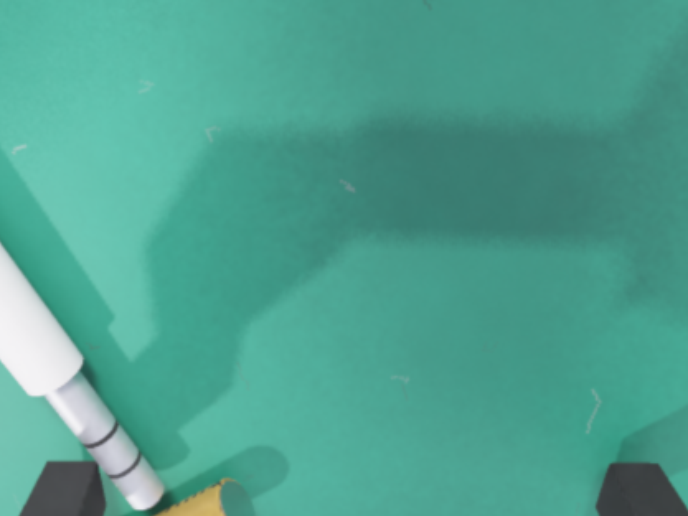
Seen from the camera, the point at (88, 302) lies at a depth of 11.1 cm.
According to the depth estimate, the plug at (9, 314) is 10.1 cm from the camera.
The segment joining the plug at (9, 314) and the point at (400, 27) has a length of 6.5 cm.
